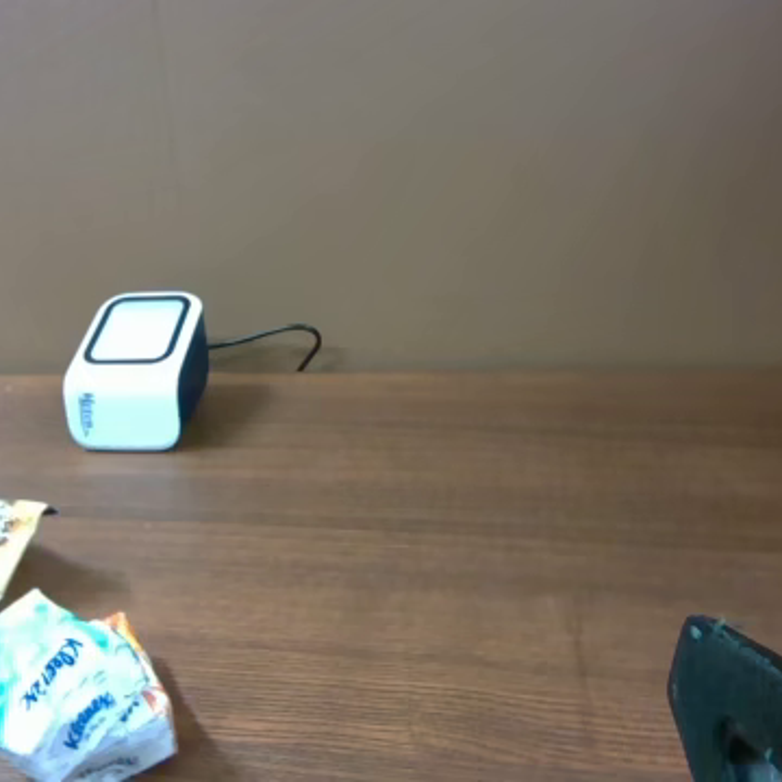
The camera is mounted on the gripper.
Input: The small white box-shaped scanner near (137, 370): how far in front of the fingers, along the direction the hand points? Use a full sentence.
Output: The approach depth from the fingertips to the small white box-shaped scanner near (137, 370) is about 16 inches.
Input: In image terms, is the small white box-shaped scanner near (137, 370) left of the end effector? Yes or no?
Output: Yes.
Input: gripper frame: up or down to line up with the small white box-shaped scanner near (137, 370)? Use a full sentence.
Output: In the tool frame, the vertical direction toward the small white box-shaped scanner near (137, 370) is down.
